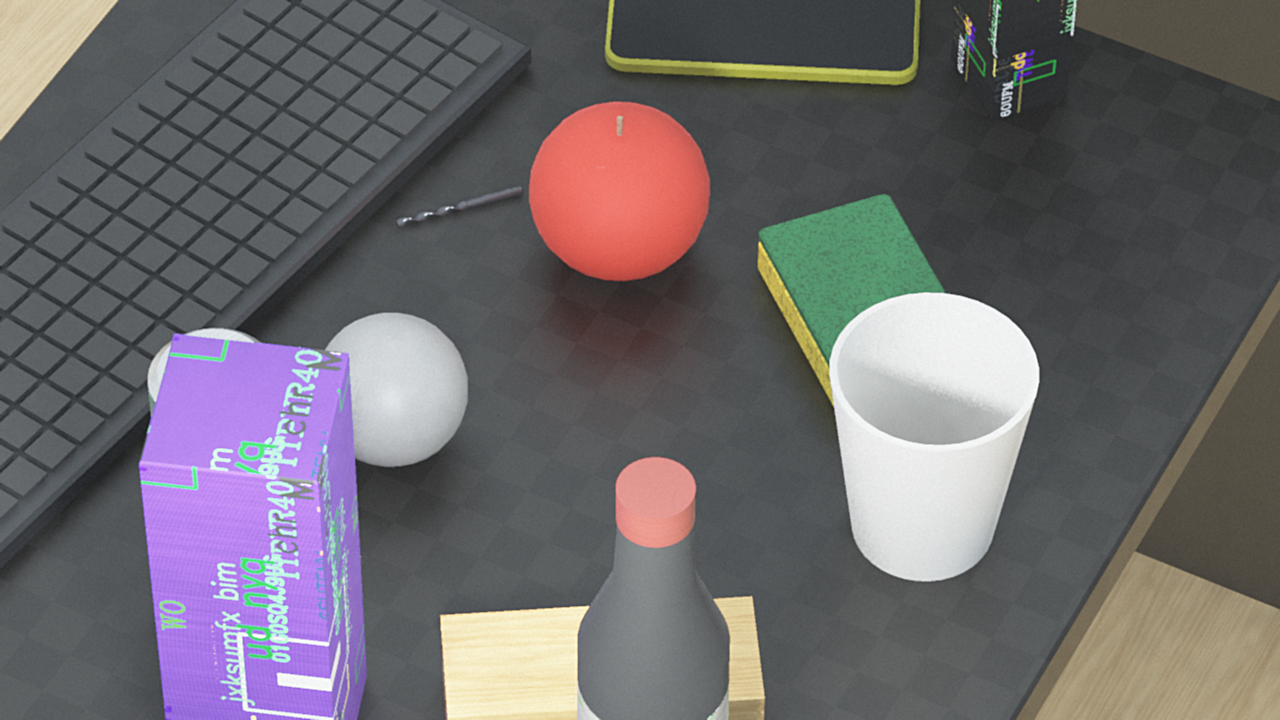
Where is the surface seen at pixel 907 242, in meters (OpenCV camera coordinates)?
(0.119, -0.052, 2.306)

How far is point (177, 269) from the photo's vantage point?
2.304 meters

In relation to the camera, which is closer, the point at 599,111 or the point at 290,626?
the point at 290,626

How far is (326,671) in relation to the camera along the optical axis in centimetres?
206.5

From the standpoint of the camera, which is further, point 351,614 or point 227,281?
point 227,281

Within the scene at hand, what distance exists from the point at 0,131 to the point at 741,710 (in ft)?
4.094

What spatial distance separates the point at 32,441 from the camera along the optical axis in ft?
7.354

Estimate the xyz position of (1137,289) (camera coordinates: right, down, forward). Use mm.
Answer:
(224, -32, 2322)

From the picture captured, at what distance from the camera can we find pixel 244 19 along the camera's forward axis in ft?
7.897

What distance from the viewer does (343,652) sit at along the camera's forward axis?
209.7cm

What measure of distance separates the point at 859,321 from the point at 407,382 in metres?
0.196

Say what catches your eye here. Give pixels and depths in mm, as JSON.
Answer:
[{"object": "cup", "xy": [930, 399], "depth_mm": 2219}, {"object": "bottle", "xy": [653, 612], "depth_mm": 1976}]

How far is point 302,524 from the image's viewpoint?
199.6 cm

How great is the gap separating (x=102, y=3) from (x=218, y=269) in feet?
3.439

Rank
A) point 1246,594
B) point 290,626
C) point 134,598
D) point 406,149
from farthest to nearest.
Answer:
point 1246,594 → point 406,149 → point 134,598 → point 290,626

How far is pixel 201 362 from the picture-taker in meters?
2.015

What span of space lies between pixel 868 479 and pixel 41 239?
0.407 meters

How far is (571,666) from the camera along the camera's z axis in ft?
6.979
